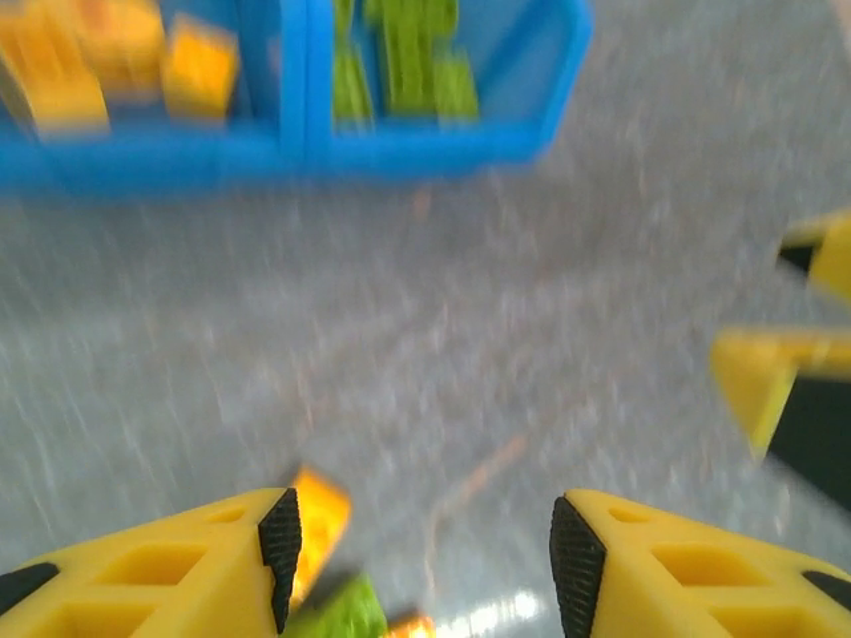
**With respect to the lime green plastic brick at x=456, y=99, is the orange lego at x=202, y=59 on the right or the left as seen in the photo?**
left

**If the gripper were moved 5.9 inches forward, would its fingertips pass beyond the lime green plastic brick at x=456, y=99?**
no

